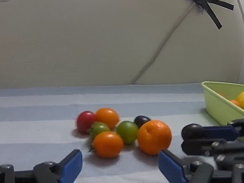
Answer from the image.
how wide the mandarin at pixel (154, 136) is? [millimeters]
41 mm
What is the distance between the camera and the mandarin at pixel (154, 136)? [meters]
0.222 m
